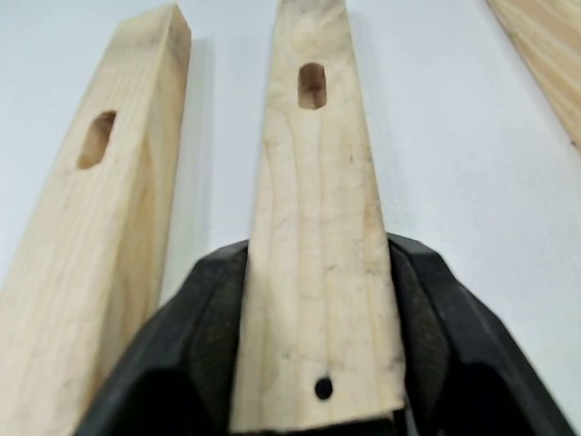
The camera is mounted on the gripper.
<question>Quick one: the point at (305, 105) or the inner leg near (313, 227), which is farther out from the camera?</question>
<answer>The point at (305, 105).</answer>
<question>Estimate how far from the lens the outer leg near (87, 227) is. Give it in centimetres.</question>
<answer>8.7 centimetres.</answer>
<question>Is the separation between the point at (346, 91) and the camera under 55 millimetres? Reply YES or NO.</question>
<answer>NO.</answer>
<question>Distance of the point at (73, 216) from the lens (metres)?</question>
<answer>0.090 metres.</answer>
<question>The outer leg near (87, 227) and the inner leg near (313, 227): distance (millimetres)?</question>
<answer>71 millimetres.</answer>
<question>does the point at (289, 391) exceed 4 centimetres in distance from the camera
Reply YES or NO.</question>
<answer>YES.</answer>
